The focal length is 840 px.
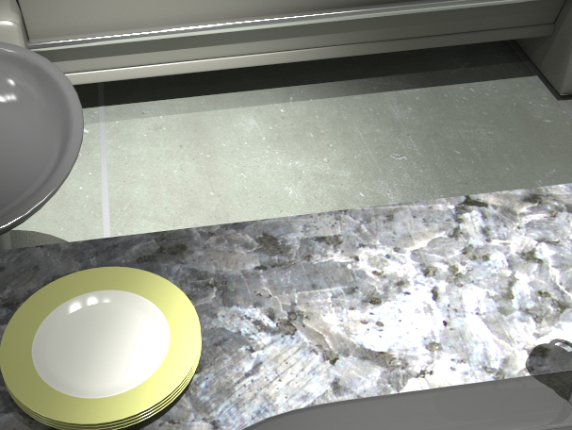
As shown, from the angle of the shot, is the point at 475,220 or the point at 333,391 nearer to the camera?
the point at 333,391

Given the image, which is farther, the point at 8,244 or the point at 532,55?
the point at 532,55

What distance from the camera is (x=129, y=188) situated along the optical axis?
266 centimetres

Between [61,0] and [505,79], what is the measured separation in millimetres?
1655

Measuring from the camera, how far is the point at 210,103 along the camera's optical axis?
3032mm

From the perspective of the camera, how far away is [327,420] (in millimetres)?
860

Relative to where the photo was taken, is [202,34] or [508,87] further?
[508,87]

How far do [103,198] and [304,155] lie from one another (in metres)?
0.68

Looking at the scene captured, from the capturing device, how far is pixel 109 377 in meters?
0.87

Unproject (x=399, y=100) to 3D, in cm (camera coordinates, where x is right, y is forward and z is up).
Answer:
(41, 305, 41)

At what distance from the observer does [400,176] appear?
2725 millimetres

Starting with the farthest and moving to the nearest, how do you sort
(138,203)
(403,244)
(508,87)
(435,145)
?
(508,87), (435,145), (138,203), (403,244)

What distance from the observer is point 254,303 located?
0.98 m

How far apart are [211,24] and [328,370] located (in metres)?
1.89

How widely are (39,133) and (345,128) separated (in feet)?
5.16

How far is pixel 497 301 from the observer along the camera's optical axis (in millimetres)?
989

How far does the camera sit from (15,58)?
152 centimetres

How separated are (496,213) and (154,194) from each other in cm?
168

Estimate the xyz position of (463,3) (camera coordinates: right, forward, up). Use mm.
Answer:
(573, 2747, 687)

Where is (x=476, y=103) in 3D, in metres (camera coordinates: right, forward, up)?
(0.68, 3.05, 0.40)

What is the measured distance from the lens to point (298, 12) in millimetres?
2674

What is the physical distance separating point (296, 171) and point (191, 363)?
1.90 meters

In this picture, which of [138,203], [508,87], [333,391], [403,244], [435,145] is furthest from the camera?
[508,87]
